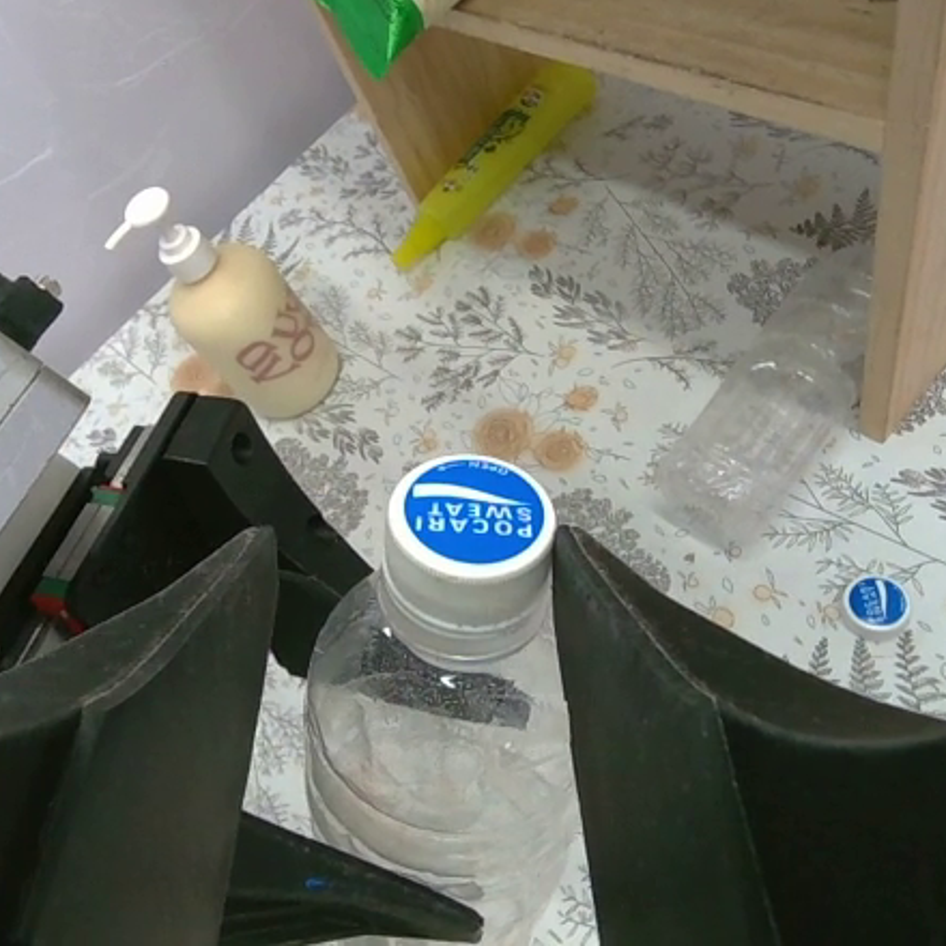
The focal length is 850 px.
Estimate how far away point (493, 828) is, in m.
0.18
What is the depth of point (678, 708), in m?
0.07
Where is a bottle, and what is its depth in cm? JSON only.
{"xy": [435, 714], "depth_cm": 16.1}
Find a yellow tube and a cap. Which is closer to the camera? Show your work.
Yellow tube: at (560, 91), depth ≈ 64.4 cm
Cap: at (469, 517), depth ≈ 14.3 cm
Comparison: 14.3 < 64.4
Closer to the camera: cap
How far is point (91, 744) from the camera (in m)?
0.07
